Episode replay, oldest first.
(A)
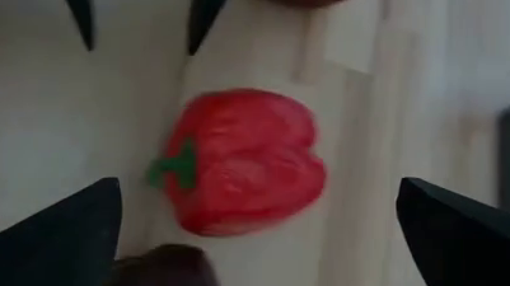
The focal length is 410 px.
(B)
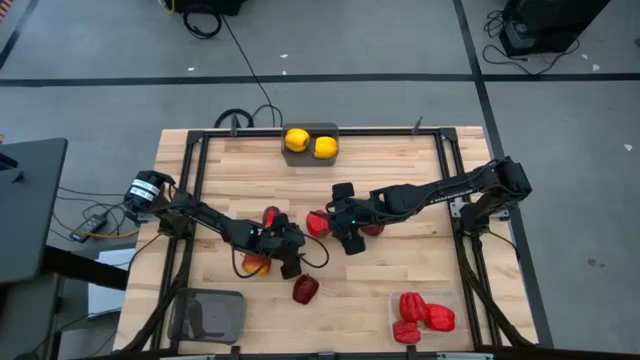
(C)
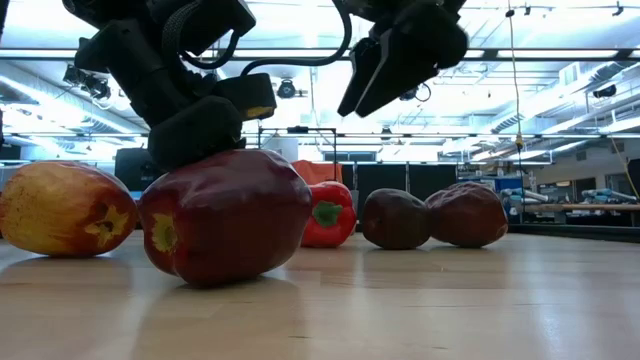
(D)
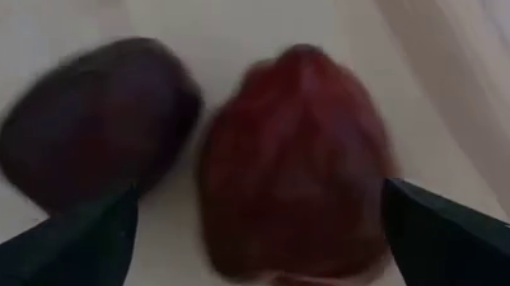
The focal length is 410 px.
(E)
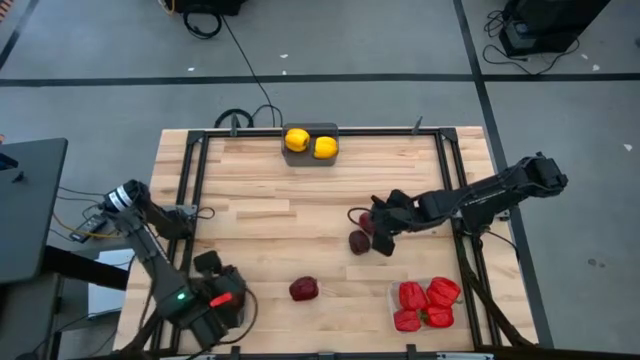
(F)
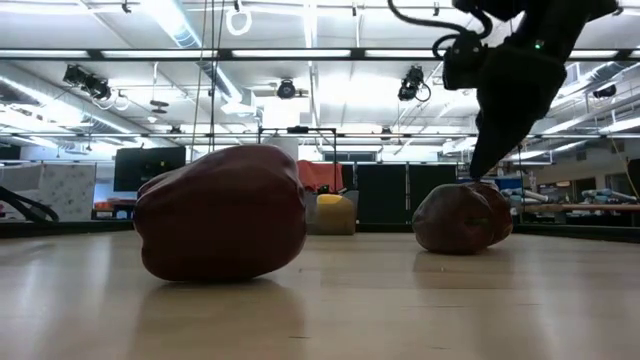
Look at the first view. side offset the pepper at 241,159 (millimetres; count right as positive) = -3
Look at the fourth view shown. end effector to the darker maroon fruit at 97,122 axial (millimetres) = 26
